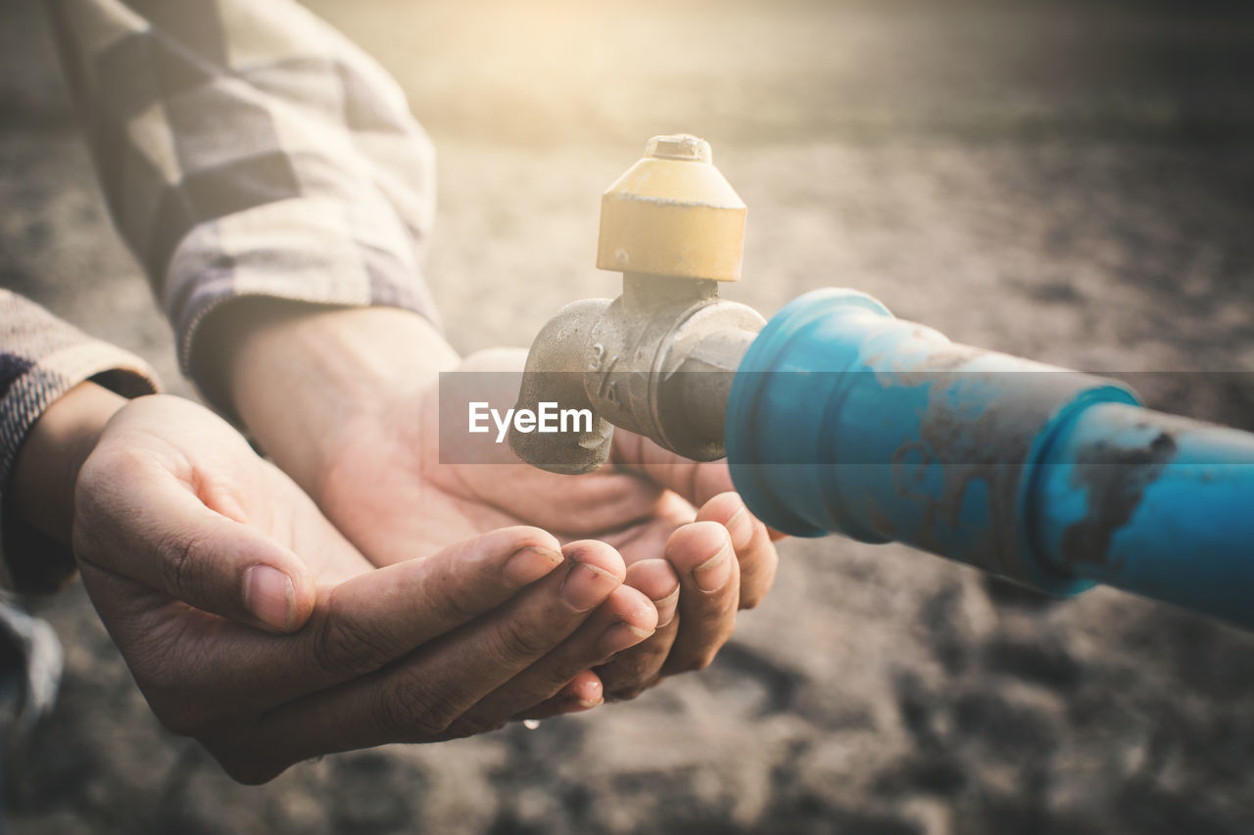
Operator: Width of the yellow faucet cap near 672,214 please. Report lengths in inches. Digits only.
Robot: 1.3
Operator: At what distance from the camera does the metal pipe fitting near 650,321 appear in inches? Digits only.
Robot: 10.8
